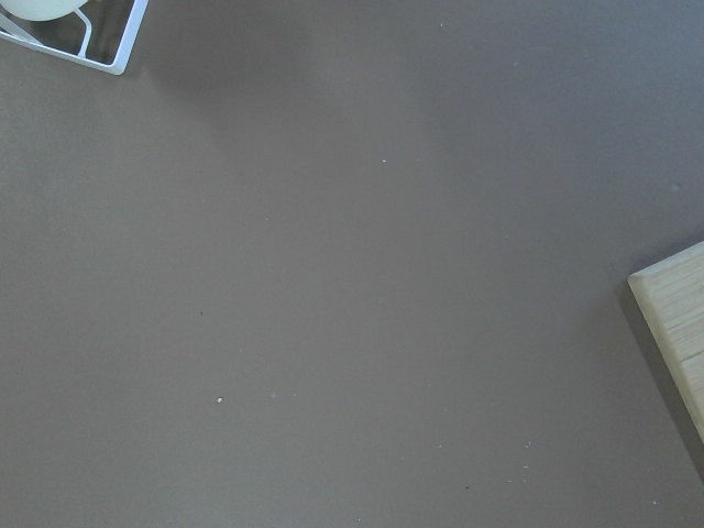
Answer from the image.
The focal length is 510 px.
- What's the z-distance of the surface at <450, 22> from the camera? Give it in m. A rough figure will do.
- 0.37 metres.
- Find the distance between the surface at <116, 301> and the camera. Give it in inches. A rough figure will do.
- 14 inches.
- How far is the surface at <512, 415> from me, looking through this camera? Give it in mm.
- 360 millimetres.
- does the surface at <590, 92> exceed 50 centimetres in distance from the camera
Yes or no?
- No.
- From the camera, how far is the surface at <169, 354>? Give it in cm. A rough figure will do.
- 36 centimetres.
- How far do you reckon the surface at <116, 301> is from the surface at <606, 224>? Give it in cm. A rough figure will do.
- 35 centimetres.
